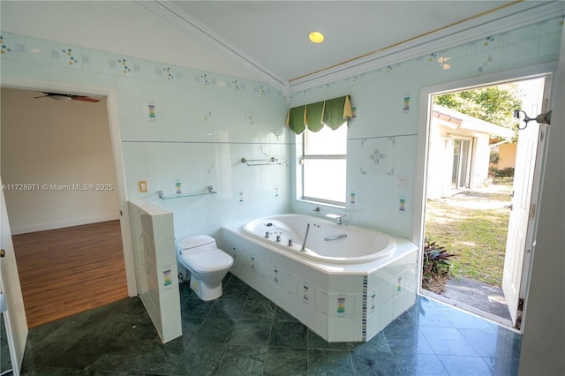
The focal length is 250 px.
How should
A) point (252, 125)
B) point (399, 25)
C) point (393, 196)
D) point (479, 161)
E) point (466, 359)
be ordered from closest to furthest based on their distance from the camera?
point (466, 359) < point (399, 25) < point (393, 196) < point (252, 125) < point (479, 161)

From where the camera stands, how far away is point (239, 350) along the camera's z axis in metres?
1.85

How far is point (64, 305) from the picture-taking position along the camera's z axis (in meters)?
2.42

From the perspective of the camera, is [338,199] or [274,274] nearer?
[274,274]

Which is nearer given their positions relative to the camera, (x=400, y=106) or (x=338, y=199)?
(x=400, y=106)

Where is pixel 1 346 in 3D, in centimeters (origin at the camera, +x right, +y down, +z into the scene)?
(-155, 87, 140)

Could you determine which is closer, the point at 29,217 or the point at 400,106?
the point at 400,106

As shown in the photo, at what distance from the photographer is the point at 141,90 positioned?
239 cm

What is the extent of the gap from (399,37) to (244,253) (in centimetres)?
254

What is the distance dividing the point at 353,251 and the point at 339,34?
7.02 ft

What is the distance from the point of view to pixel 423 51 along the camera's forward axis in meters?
2.17

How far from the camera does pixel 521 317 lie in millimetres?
1962

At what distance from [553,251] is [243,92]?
303 centimetres

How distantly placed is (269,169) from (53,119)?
4.33 m

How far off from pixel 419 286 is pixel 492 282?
99 centimetres

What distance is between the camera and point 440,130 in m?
5.39

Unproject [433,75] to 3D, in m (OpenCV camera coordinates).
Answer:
(1.29, -0.96, 2.17)

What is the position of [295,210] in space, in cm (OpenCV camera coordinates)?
(19, 33, 370)

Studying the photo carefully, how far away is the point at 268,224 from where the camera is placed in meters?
3.23

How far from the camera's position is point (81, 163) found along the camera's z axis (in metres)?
4.98

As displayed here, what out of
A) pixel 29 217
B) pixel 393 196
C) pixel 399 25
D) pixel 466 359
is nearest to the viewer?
pixel 466 359

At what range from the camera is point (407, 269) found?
2219 millimetres

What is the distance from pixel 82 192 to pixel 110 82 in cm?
389
